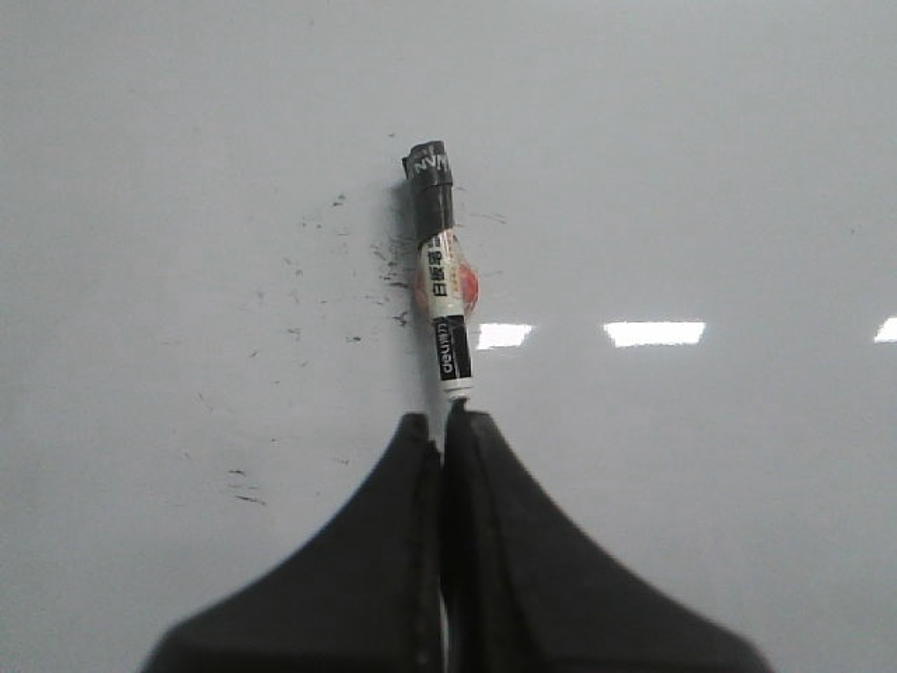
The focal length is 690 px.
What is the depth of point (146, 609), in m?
0.31
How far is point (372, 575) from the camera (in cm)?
7.0
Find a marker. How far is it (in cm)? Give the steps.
Pixel: (446, 286)
Edges: (413, 147), (472, 387)
Apparent size = √((472 − 413)² + (387 − 147)²) = 247 px
Actual size ≈ 11.0 cm
Depth = focal length × actual size / apparent size = 690 × 11.0 / 247 = 30.7 cm
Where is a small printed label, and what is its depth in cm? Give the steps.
Pixel: (450, 328)
Edges: (448, 316), (456, 377)
Apparent size = √((456 − 448)² + (377 − 316)²) = 62 px
Actual size ≈ 2.7 cm
Depth = focal length × actual size / apparent size = 690 × 2.7 / 62 = 30.0 cm
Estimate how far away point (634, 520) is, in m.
0.32
